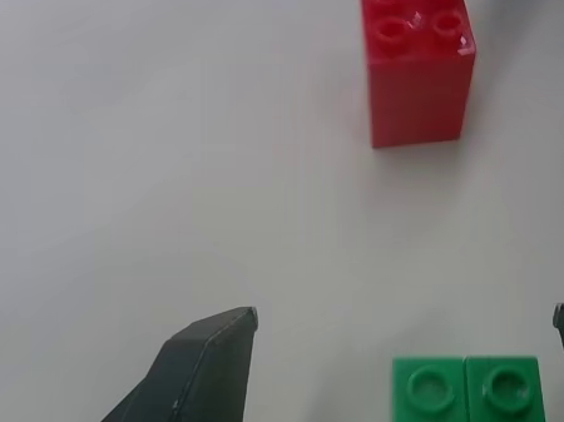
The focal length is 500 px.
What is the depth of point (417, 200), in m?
0.169
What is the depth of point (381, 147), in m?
0.179
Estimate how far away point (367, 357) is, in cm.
14.2
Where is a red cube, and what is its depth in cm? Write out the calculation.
Pixel: (417, 33)
Edge pixels: (367, 66), (474, 58)
Size in the image = sqrt((474 - 367)^2 + (66 - 58)^2) = 107 px
Physical size ≈ 3.3 cm
Depth = focal length * physical size / size in the image = 500 * 3.3 / 107 = 15.4 cm
